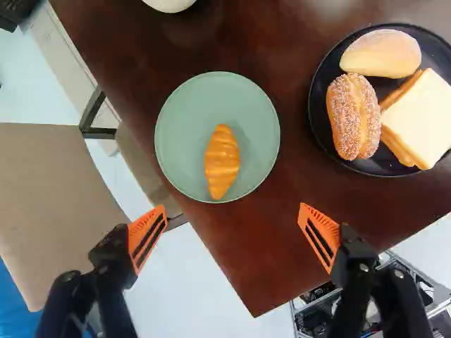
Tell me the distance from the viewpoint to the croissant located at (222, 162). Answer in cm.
30.5
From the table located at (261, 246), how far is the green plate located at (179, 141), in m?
0.278
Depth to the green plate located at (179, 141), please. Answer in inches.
14.1
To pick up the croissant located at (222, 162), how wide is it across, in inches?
2.6
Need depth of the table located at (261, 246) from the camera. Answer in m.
0.345
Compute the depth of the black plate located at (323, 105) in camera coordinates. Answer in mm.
306
